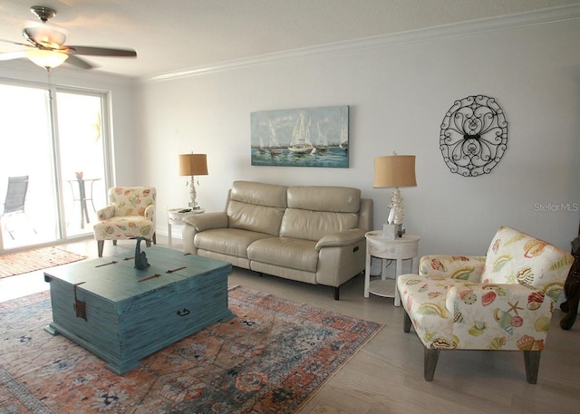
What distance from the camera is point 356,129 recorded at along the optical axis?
414 centimetres

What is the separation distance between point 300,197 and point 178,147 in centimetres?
253

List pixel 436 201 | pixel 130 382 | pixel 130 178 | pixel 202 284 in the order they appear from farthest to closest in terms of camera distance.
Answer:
pixel 130 178 → pixel 436 201 → pixel 202 284 → pixel 130 382

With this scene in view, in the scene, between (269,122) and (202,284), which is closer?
(202,284)

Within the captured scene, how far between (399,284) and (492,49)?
2324 mm

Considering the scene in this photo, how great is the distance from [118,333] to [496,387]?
2.27m

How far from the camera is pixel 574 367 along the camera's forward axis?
2.38 metres

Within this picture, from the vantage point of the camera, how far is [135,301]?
2.38 metres

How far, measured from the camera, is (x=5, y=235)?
5125 mm

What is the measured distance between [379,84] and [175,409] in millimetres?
3436

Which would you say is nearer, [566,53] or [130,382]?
[130,382]

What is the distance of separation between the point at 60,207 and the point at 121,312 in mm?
4068

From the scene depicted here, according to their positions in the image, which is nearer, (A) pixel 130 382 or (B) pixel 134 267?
(A) pixel 130 382

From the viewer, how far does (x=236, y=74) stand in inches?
196

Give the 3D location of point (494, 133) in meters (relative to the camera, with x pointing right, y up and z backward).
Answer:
(1.86, 0.67, -3.43)

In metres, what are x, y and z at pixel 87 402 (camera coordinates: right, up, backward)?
(-1.09, -1.05, -2.02)

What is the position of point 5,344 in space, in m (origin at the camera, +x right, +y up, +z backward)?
(-1.98, -0.96, -2.63)

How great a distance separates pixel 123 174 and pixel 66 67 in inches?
70.1

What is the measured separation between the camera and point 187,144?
5.69 meters

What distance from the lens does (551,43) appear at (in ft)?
10.4

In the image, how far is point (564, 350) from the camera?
2594 millimetres

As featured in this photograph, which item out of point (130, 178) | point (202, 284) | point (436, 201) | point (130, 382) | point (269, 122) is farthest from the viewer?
point (130, 178)

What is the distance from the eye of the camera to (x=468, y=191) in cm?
360
